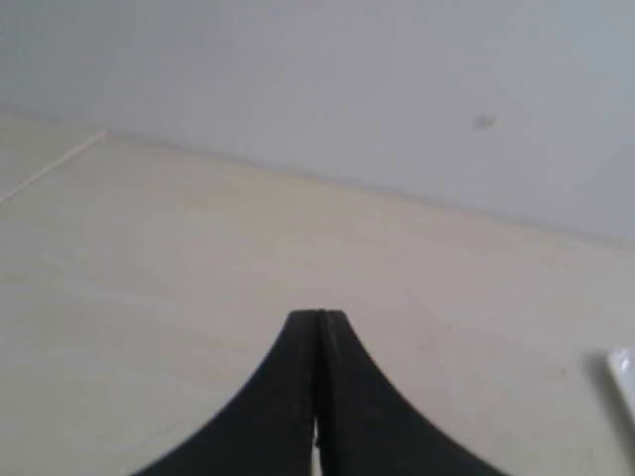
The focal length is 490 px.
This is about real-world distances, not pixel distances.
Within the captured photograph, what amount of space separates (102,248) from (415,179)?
40.2 centimetres

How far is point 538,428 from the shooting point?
1.251 ft

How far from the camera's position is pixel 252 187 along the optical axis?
2.200 feet

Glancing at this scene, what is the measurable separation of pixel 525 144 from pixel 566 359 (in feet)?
0.93

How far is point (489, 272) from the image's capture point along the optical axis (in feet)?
1.92

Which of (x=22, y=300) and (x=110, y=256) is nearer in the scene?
(x=22, y=300)

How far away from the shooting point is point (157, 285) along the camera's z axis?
0.45m

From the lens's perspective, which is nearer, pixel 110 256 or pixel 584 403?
pixel 584 403

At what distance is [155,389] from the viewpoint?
34.9 centimetres

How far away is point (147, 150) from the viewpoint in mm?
705

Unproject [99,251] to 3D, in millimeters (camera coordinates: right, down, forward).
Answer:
(-210, 34, 477)

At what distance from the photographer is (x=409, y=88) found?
0.61m

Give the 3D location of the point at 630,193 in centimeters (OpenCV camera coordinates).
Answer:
(41.6, -2.9, 65.2)

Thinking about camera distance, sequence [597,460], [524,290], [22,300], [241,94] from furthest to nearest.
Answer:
[241,94]
[524,290]
[22,300]
[597,460]

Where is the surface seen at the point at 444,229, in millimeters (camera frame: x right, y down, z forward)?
(176, 18, 665)

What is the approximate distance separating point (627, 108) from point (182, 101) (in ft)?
1.81

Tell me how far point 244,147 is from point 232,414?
2.000 ft

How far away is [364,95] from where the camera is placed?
24.29 inches

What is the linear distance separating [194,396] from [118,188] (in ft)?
1.08

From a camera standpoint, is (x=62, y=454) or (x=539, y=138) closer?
(x=62, y=454)

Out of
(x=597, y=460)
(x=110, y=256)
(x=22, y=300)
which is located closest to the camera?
(x=597, y=460)

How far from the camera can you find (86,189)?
58.0cm

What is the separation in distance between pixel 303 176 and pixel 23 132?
393mm
